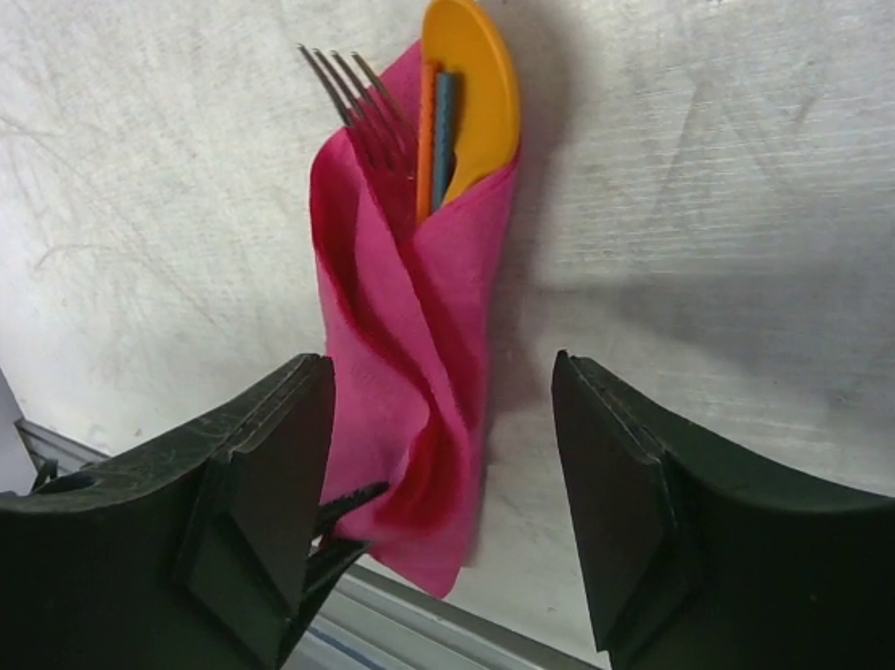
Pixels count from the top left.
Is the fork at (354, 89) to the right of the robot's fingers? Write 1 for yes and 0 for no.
0
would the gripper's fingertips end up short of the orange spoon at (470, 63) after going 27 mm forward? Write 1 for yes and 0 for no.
1
